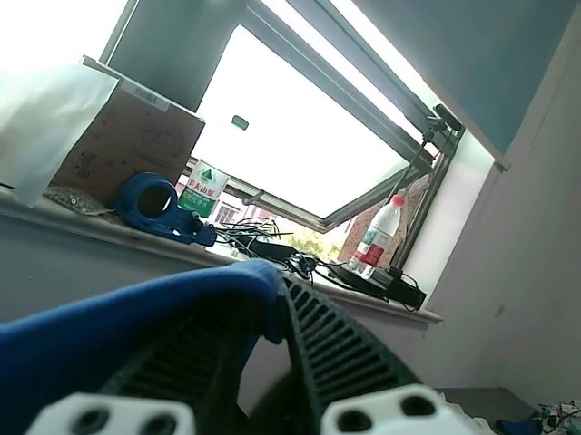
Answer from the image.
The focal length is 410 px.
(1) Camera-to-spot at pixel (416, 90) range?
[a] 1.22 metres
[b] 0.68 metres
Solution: a
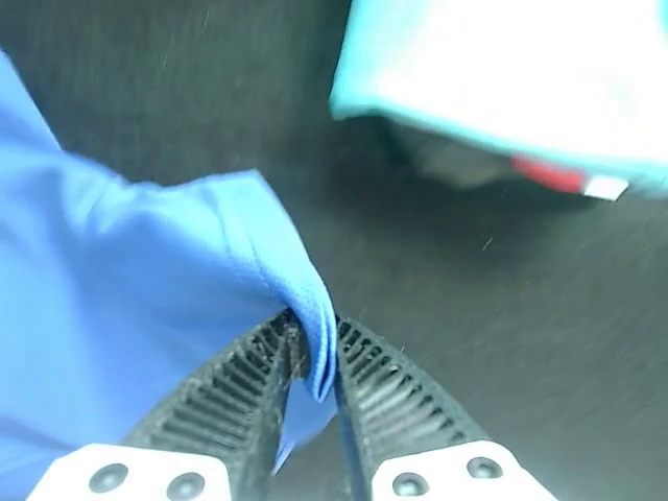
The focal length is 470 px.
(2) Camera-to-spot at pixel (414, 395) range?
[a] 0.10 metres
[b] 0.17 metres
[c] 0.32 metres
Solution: a
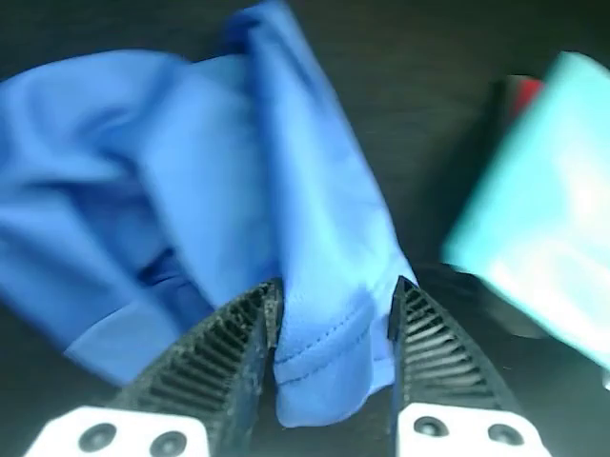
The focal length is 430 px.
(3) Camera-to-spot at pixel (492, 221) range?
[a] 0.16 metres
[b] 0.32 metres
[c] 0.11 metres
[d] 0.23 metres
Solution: d
